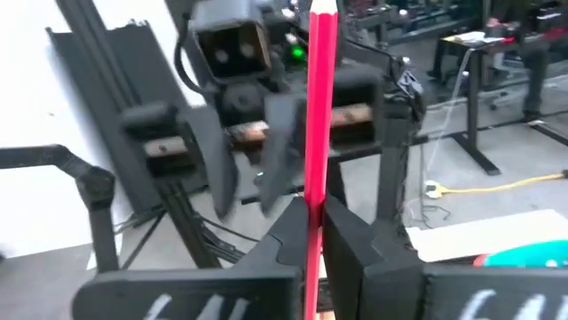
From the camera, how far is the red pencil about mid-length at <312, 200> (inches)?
approximately 3.9 inches
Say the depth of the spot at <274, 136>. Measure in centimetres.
approximately 17.2 centimetres
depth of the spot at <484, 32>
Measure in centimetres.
approximately 209.6 centimetres
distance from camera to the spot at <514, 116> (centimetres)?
approximately 287.1 centimetres
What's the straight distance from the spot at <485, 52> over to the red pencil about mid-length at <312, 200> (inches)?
approximately 99.9 inches
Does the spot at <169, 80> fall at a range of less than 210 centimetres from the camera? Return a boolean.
false
